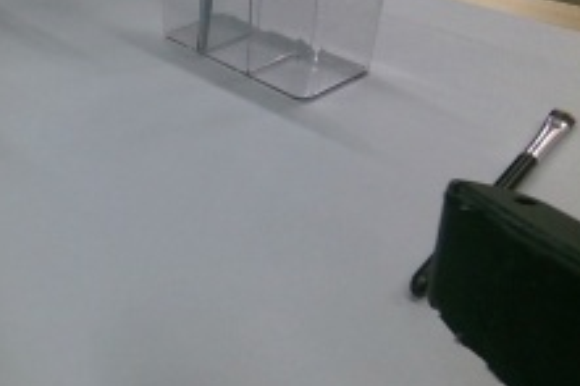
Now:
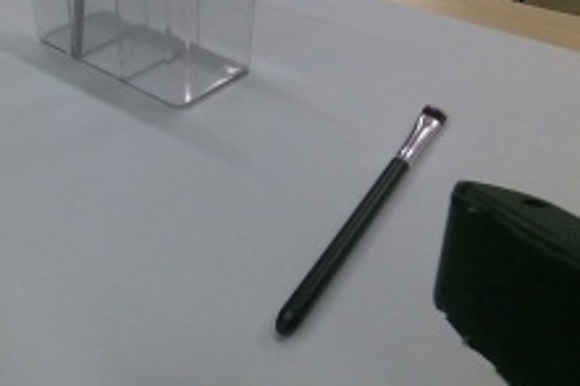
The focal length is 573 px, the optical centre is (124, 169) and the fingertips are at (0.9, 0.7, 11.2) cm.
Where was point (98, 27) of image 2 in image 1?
[224, 26]
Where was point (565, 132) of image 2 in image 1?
out of view
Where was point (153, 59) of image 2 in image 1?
[277, 56]
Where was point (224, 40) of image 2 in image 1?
[347, 42]
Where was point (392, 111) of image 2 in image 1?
[516, 113]
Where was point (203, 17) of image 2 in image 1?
[328, 19]
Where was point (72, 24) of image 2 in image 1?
[199, 21]
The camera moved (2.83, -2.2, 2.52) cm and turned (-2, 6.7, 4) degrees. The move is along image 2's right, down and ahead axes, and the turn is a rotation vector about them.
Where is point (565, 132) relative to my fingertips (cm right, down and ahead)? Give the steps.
Same point in image 1: out of view, so can't triangulate
Estimated depth ≈ 25.0 cm
Right of the camera ≈ 19.5 cm
Down from the camera ≈ -1.6 cm
Offset = (right, down, depth) − fingertips = (19.5, -1.6, 25.0) − (0.9, 0.7, 11.2) = (18.6, -2.3, 13.8) cm
Between the fingers? no
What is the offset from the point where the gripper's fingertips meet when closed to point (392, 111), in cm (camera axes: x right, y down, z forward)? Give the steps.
Same point in image 1: (516, 113)
Lens distortion: small
Without the rotation = (516, 113) rotated by (2, -6.7, -4) degrees = (421, 74)
Shift in y = 74 − 111 = -37 px
Pixels from centre = 74 − 169 = -95 px
Depth = (focal length × move down − pixels from centre × move ahead) ÷ shift = (573 × (-2.2) − (-95) × 2.52) ÷ (-37) = (-1260.6 − (-239.4)) ÷ (-37) = -1021.2 ÷ (-37) = 27.6 cm
Right of the camera = (x − centre x) × depth ÷ focal length = (392 − 124) × 27.6 ÷ 573 = 12.9 cm
Down from the camera = (y − centre y) × depth ÷ focal length = (111 − 169) × 27.6 ÷ 573 = -2.8 cm
Offset = (right, down, depth) − fingertips = (12.9, -2.8, 27.6) − (0.9, 0.7, 11.2) = (12.0, -3.5, 16.4) cm
Between the fingers? no
